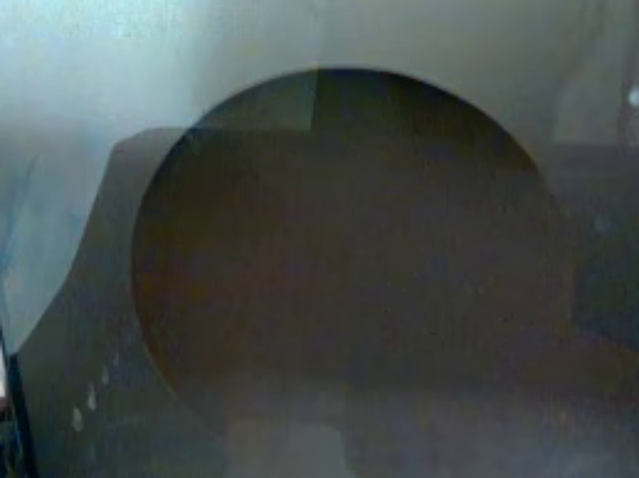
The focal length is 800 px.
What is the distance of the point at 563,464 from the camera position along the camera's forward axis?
9.0cm

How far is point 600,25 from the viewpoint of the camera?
7.4 cm

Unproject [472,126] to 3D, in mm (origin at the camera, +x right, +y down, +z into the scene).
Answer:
(16, -11, 80)

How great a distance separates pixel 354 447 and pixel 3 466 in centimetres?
3.9

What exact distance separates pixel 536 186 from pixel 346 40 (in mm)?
24

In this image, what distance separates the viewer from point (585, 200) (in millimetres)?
81

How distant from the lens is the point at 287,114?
0.268ft

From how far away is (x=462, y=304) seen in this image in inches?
3.40

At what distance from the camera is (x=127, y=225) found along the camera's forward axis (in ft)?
0.288

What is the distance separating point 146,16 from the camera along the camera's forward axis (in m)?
0.079

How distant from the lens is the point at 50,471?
0.097m

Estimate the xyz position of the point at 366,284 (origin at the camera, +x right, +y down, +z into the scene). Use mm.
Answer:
(5, 5, 87)

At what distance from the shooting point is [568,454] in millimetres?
90

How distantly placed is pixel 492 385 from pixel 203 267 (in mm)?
34

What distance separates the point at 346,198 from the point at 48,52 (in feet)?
0.110

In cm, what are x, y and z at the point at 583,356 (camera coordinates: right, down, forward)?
(2.9, 1.3, 8.6)

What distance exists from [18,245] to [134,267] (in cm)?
1.3
